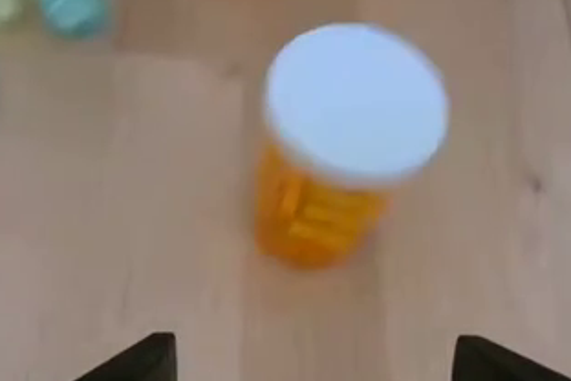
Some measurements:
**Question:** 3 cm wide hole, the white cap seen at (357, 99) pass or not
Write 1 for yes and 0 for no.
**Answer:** 0

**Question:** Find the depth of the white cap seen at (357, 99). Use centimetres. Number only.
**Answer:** 14.7

